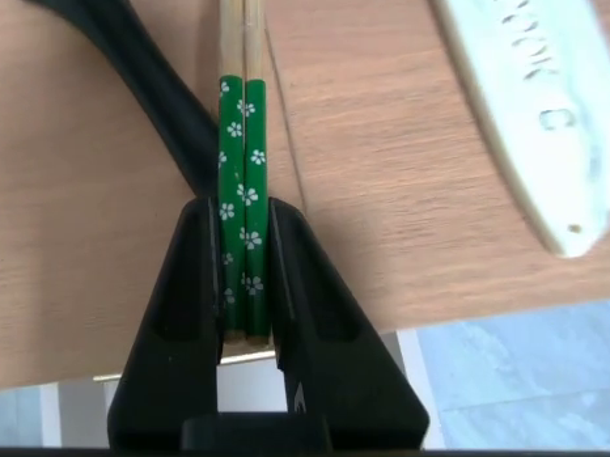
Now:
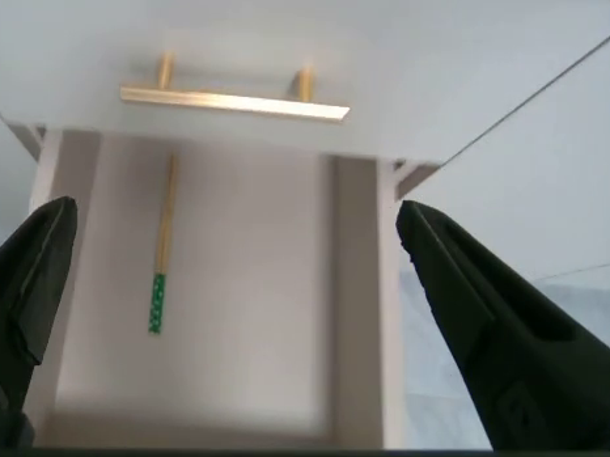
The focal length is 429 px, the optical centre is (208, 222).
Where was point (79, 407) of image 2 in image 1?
out of view
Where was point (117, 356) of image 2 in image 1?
out of view
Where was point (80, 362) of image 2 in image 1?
out of view
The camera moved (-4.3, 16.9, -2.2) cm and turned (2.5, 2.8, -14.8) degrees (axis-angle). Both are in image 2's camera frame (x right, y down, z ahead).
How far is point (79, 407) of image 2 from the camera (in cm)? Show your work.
In image 1: out of view, so can't triangulate
Depth by eye: about 51.5 cm
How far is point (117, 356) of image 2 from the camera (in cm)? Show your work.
In image 1: out of view, so can't triangulate
Depth by eye: about 52.9 cm
